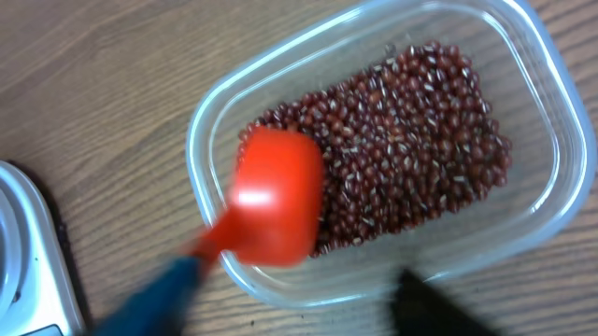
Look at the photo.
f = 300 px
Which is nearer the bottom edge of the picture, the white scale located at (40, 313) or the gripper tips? The white scale located at (40, 313) is nearer the bottom of the picture than the gripper tips.
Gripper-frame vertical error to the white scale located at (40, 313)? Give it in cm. In the gripper frame, the vertical correction needed to align with the white scale located at (40, 313) is 13.7 centimetres down.
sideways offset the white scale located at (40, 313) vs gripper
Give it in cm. Taken left-right from the claw, the white scale located at (40, 313) is located 20.6 centimetres left.
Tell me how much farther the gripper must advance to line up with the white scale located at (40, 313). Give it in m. The axial distance from the jaws to the white scale located at (40, 313) is 0.098 metres.
